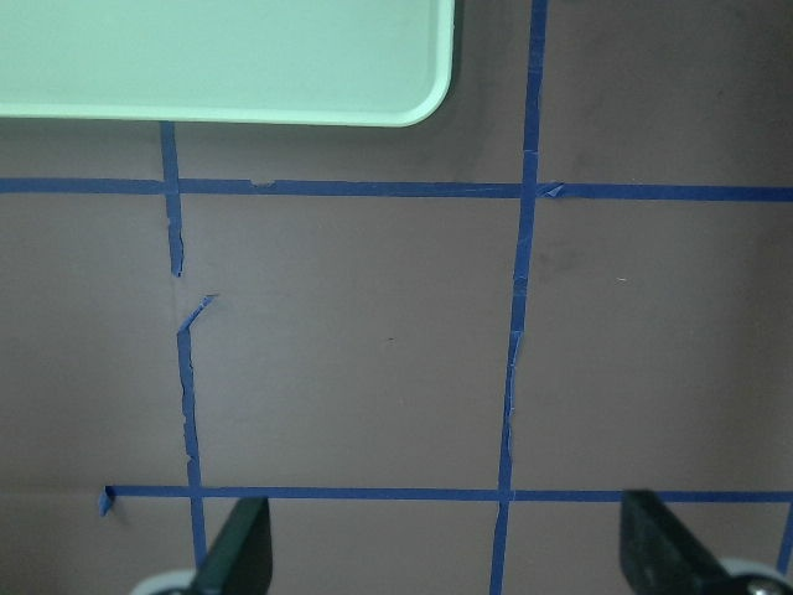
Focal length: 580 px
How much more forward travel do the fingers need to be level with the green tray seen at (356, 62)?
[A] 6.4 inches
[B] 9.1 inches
[B]
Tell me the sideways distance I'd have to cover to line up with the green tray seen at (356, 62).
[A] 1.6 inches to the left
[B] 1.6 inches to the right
[A]
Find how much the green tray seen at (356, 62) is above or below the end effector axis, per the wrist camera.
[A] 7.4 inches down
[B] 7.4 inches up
[B]
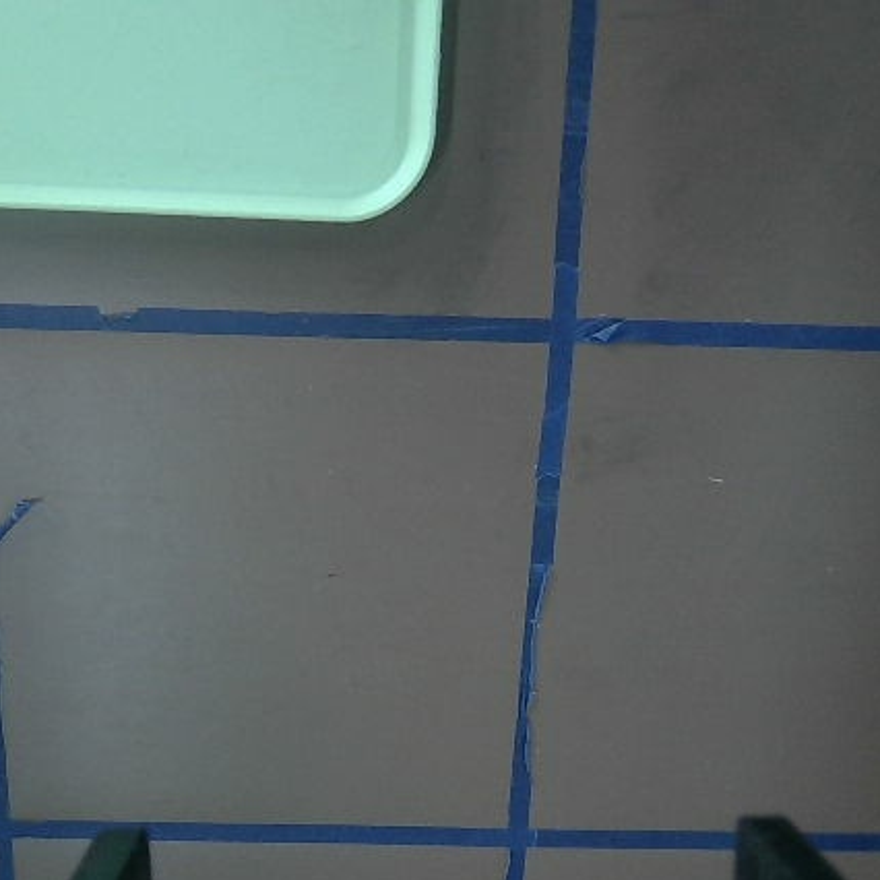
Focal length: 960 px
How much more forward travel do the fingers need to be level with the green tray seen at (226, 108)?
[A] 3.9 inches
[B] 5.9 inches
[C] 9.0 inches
[C]
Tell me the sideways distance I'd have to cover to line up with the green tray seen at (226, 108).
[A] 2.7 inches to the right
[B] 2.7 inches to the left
[B]
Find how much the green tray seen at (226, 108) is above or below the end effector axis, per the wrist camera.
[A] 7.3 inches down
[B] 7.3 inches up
[B]
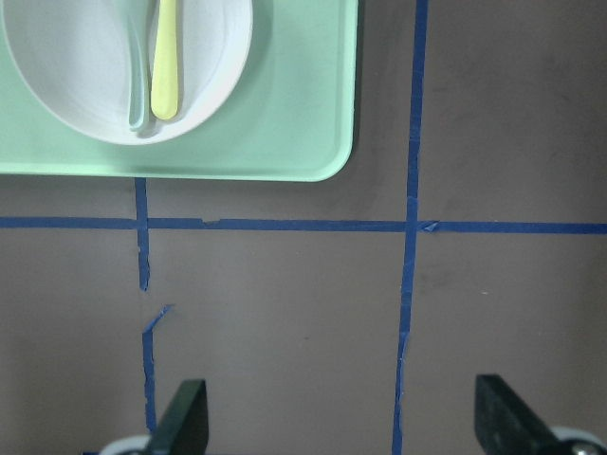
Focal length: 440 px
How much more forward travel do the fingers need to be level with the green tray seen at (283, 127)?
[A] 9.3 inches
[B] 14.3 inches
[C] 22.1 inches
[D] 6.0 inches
[A]
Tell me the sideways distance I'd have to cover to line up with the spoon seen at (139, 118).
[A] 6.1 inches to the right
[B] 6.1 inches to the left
[B]
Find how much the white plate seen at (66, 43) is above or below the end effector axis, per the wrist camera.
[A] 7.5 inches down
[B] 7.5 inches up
[B]
